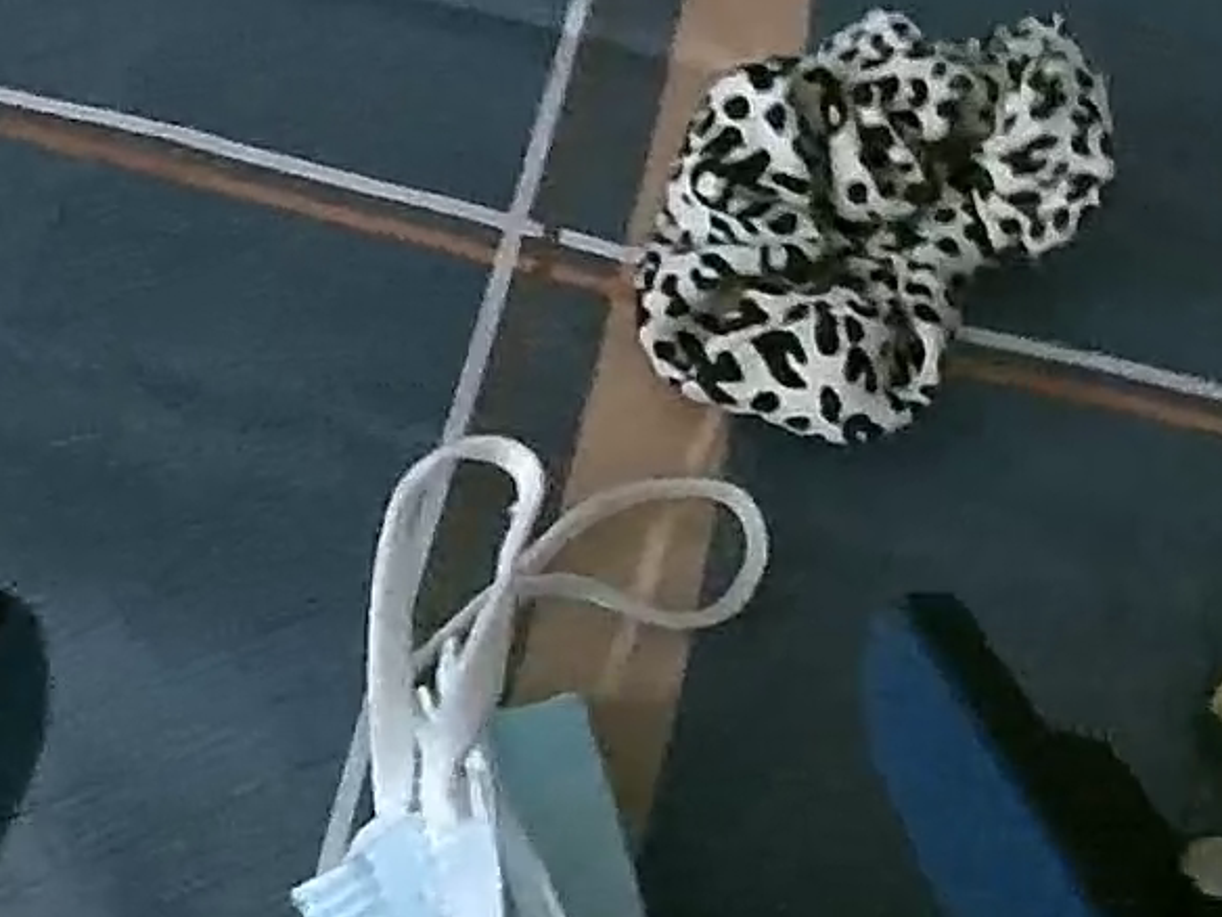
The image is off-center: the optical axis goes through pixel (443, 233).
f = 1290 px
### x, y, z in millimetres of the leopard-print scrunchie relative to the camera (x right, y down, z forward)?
(68, -14, 212)

